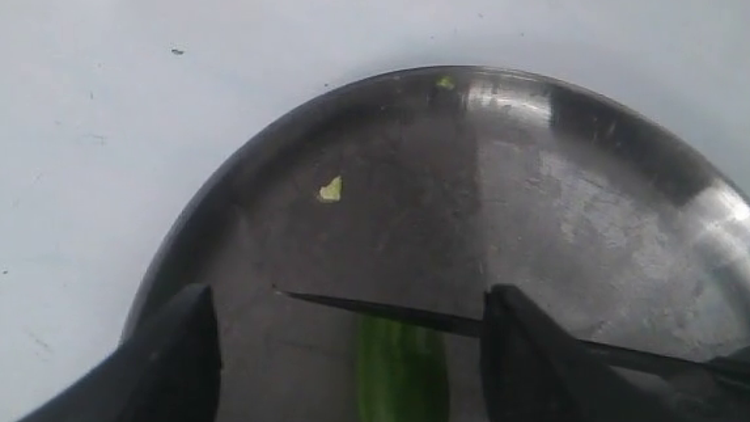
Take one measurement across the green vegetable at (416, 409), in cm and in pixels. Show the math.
True size ≈ 2.9 cm
Endpoints: (357, 409), (449, 409)
Size in the image = 449 − 357 = 92 px
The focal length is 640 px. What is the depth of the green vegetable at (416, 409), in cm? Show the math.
Depth = focal length × true size / size in the image = 640 × 2.9 / 92 = 20.2 cm
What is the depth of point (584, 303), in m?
0.249
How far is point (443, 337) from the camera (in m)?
0.230
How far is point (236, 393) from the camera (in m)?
0.216
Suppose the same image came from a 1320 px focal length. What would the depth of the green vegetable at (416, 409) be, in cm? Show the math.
Depth = focal length × true size / size in the image = 1320 × 2.9 / 92 = 41.6 cm
